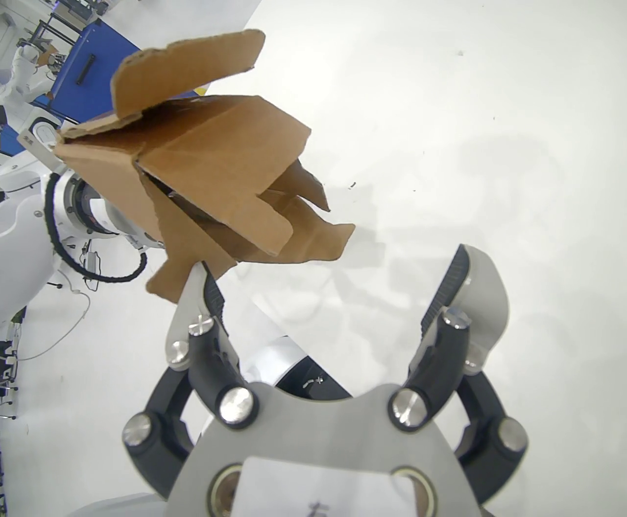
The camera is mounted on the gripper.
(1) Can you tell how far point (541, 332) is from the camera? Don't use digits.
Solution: One hundred ninety-one millimetres.
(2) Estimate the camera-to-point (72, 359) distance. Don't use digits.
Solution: Two thousand one hundred seventy-three millimetres.
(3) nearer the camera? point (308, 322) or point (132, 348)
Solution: Point (308, 322).
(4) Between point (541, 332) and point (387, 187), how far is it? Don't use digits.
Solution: One hundred ninety-eight millimetres.
